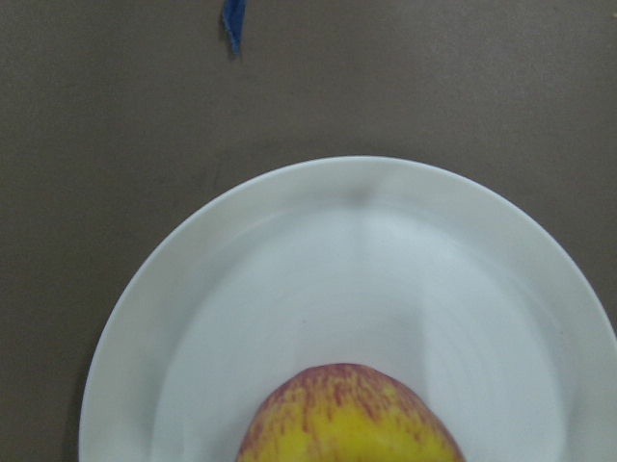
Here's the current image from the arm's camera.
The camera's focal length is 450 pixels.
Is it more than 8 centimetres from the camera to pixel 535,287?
yes

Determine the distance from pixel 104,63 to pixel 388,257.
13.2 centimetres

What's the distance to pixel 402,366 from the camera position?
16.2 centimetres

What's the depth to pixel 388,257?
16.5 centimetres

